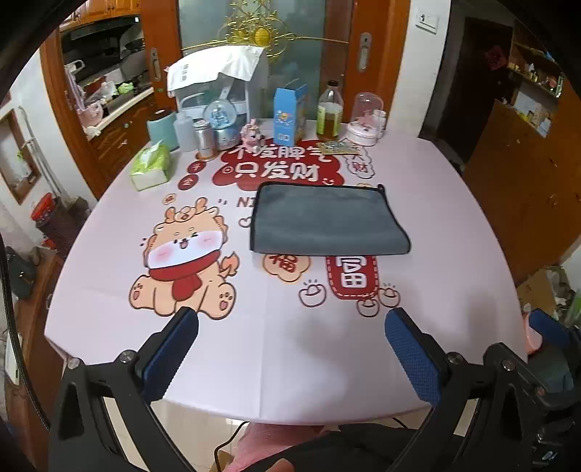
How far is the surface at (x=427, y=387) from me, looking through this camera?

61 millimeters

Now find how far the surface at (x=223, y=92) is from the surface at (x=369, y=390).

799 millimeters

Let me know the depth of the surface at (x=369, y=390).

258 millimeters

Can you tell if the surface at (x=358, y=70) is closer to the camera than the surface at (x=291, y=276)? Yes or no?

No

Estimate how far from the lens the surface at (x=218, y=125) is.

541 millimeters

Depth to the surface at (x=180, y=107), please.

508 millimeters

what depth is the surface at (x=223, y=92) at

543 millimeters

